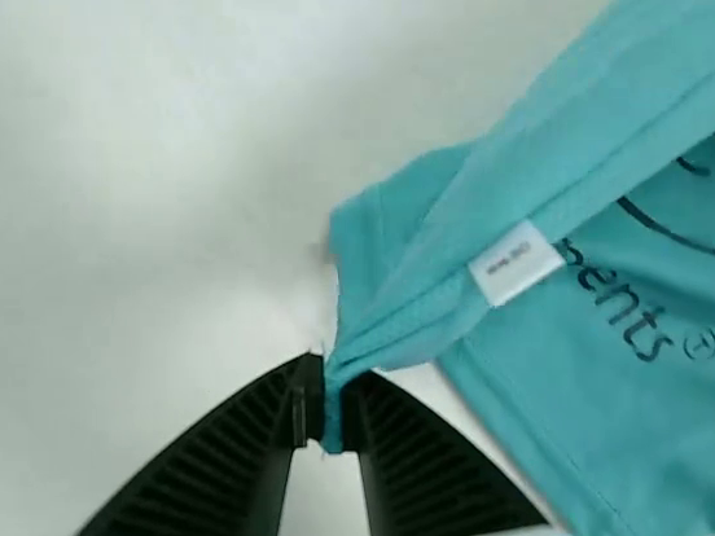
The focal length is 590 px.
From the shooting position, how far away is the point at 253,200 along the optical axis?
0.208 m

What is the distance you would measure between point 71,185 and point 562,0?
6.90 inches

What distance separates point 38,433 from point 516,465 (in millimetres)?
190

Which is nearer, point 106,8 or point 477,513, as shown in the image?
point 477,513

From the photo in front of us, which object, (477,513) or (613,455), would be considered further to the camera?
(613,455)

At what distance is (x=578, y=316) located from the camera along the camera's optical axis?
20.7 centimetres

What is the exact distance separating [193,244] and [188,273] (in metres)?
0.012

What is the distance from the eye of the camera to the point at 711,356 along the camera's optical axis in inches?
8.10

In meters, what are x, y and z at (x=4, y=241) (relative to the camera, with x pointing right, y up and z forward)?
(-0.131, 0.010, 0.218)

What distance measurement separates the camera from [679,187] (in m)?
0.195

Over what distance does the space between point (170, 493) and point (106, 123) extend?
0.156m

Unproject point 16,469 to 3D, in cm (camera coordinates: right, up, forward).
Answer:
(-14.3, -8.5, 24.5)

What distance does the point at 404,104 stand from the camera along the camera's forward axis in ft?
0.645

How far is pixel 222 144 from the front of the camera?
0.203m

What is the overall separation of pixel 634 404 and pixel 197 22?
198mm

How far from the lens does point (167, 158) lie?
0.206 meters

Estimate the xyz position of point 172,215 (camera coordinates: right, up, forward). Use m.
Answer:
(-0.066, 0.019, 0.211)

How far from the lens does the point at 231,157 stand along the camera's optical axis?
0.204 metres

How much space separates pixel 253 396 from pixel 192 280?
0.371 feet

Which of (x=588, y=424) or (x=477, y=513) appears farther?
(x=588, y=424)

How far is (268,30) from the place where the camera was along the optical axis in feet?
0.632
